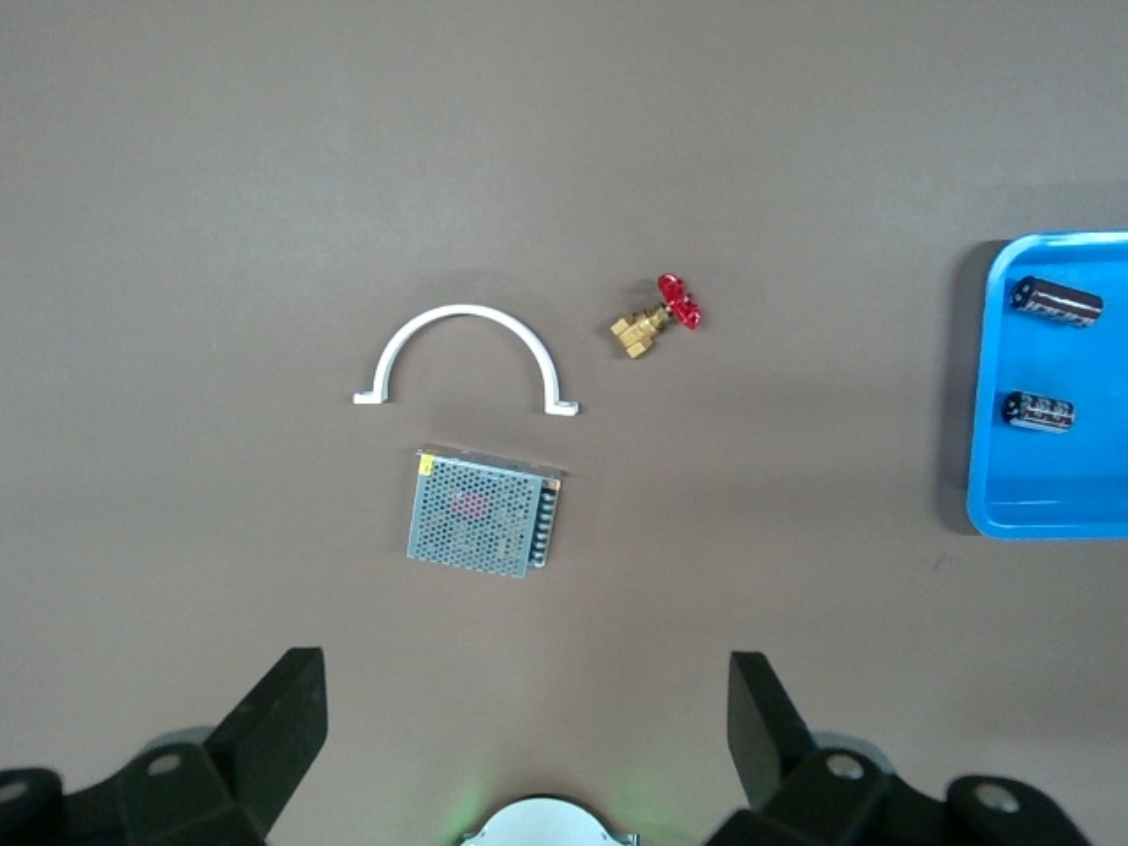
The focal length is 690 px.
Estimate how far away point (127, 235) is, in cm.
60.9
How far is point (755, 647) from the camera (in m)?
0.666
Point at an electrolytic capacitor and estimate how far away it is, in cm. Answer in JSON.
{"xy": [1024, 409], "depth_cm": 58.1}
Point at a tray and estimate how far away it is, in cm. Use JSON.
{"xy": [1035, 483], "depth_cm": 62.1}
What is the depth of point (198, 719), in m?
0.704
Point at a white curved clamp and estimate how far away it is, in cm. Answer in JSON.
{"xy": [557, 406], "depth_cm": 60.1}
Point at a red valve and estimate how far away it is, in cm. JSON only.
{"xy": [679, 300], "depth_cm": 56.2}
